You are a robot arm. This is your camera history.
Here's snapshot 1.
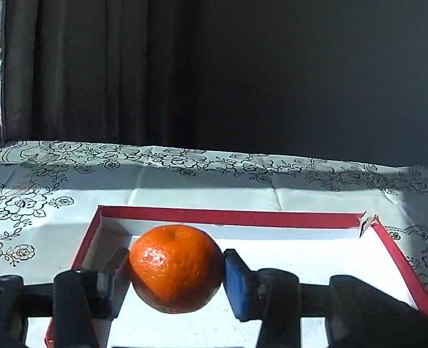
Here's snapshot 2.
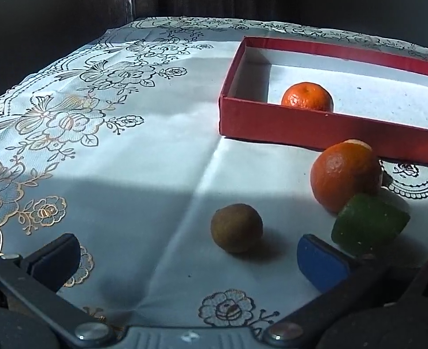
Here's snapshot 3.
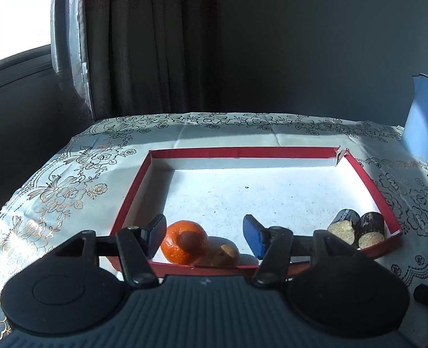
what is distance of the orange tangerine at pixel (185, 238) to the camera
I'd estimate 6.8 in.
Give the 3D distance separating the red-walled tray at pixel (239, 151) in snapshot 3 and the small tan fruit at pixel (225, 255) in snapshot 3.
~7.0 in
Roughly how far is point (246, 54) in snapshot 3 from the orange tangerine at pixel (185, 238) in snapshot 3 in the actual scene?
Close to 46.8 in.
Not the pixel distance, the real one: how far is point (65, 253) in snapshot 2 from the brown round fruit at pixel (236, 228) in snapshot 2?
Close to 3.3 in.
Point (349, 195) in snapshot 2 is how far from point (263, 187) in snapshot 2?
2.3 in
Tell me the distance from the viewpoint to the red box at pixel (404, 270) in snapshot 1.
Around 12.0 in.
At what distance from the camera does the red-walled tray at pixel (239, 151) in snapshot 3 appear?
About 12.3 in from the camera.
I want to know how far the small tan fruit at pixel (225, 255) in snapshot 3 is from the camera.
Somewhere near 6.7 in.
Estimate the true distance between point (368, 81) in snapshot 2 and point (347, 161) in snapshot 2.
I'd say 9.4 in.
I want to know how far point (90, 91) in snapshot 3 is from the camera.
Roughly 20.3 in.
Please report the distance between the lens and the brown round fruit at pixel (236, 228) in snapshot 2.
About 6.5 in from the camera.
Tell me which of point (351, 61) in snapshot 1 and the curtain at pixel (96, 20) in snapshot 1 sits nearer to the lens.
The closer one is the curtain at pixel (96, 20) in snapshot 1.
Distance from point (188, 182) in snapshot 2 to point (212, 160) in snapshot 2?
It comes to 1.2 in.
